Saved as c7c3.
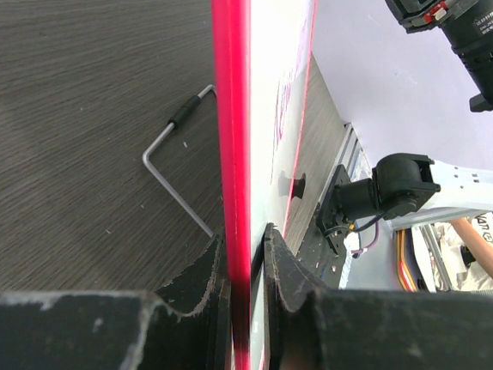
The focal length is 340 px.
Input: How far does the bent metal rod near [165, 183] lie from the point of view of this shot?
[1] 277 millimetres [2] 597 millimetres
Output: [1] 277 millimetres
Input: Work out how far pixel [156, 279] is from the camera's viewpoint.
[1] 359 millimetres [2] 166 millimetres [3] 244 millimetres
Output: [3] 244 millimetres
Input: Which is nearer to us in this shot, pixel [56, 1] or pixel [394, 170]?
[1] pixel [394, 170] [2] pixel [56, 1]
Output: [2] pixel [56, 1]
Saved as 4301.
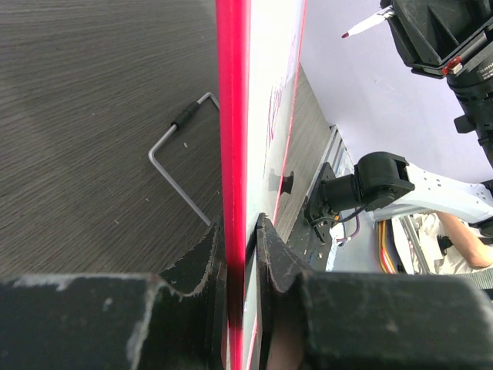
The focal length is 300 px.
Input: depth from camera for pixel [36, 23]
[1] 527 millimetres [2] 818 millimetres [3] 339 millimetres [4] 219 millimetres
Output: [4] 219 millimetres
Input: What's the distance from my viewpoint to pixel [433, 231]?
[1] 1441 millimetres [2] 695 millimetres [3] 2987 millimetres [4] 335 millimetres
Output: [1] 1441 millimetres
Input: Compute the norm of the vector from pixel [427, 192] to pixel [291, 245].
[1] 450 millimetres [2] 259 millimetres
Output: [2] 259 millimetres
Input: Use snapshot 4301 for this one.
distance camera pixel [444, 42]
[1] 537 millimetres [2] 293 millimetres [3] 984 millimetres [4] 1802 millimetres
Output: [2] 293 millimetres
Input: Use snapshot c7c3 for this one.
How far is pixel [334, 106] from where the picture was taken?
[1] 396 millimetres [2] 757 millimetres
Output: [2] 757 millimetres
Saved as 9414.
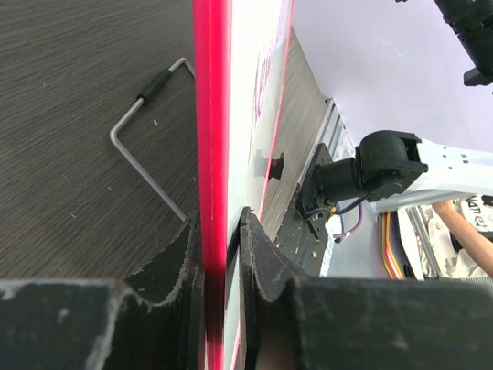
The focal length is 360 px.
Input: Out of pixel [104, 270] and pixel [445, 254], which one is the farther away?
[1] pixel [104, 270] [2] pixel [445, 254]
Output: [2] pixel [445, 254]
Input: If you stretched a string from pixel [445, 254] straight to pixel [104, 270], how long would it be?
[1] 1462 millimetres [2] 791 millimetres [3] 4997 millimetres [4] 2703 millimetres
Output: [1] 1462 millimetres
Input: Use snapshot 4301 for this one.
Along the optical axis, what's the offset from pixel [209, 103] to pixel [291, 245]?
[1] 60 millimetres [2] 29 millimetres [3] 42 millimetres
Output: [1] 60 millimetres
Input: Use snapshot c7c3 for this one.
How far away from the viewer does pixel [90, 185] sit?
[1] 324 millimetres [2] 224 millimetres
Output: [2] 224 millimetres
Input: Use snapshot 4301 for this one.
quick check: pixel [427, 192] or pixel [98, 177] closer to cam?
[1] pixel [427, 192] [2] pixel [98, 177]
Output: [2] pixel [98, 177]
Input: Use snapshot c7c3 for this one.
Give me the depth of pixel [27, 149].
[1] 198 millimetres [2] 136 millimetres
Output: [1] 198 millimetres
